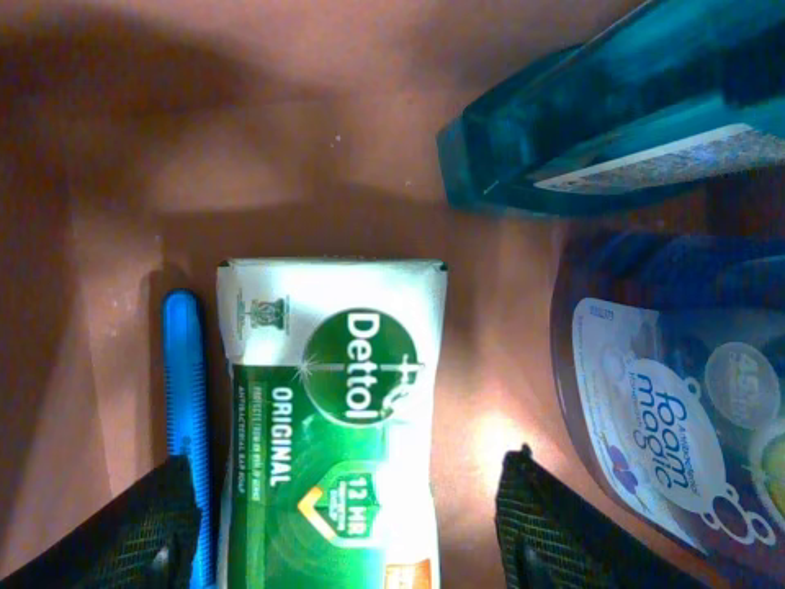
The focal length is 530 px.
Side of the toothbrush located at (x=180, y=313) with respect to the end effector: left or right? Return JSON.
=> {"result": "left"}
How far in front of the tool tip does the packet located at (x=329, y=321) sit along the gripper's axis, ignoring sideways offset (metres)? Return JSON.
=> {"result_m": 0.038}
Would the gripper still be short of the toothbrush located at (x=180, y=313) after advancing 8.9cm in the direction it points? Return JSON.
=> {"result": false}
